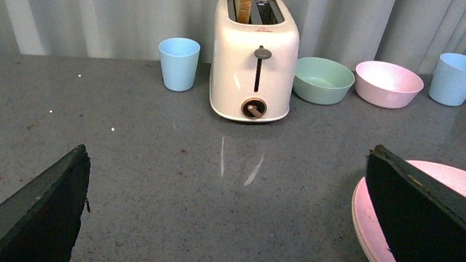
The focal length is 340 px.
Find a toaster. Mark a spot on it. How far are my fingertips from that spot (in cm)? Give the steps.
Where the fingertips would meet: at (226, 157), depth ≈ 10.2 cm
Toaster: at (256, 53), depth ≈ 47.1 cm
Forward = object depth − fingertip depth = 47.1 − 10.2 = 36.9 cm
Right of the fingertips ≈ 7.5 cm
Down from the fingertips ≈ -6.9 cm
Straight-line distance = √(forward² + right² + down²) = √(36.9² + 7.5² + (-6.9)²) = 38.3 cm
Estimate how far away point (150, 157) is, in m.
0.50
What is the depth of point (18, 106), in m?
0.60
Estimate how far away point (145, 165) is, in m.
0.48
